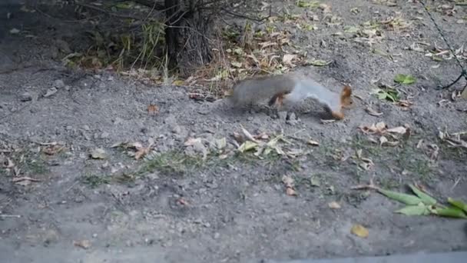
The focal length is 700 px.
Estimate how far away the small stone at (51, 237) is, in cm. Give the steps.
Edges: (50, 229), (49, 244)
Actual span ≈ 7.5 cm
Span in the image = √((50 − 49)² + (244 − 229)²) = 15 px
Distance from the camera = focal length × actual span / span in the image = 700 × 7.5 / 15 = 350.0 cm
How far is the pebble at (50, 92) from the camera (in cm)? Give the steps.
Edges: (42, 96), (57, 89)
Actual span ≈ 11.2 cm
Span in the image = √((57 − 42)² + (96 − 89)²) = 17 px
Distance from the camera = focal length × actual span / span in the image = 700 × 11.2 / 17 = 461.2 cm
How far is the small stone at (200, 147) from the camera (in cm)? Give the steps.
Edges: (196, 141), (205, 154)
Actual span ≈ 9.1 cm
Span in the image = √((205 − 196)² + (154 − 141)²) = 16 px
Distance from the camera = focal length × actual span / span in the image = 700 × 9.1 / 16 = 398.1 cm
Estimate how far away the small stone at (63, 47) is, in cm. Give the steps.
Edges: (58, 39), (68, 53)
Actual span ≈ 13.2 cm
Span in the image = √((68 − 58)² + (53 − 39)²) = 17 px
Distance from the camera = focal length × actual span / span in the image = 700 × 13.2 / 17 = 543.5 cm
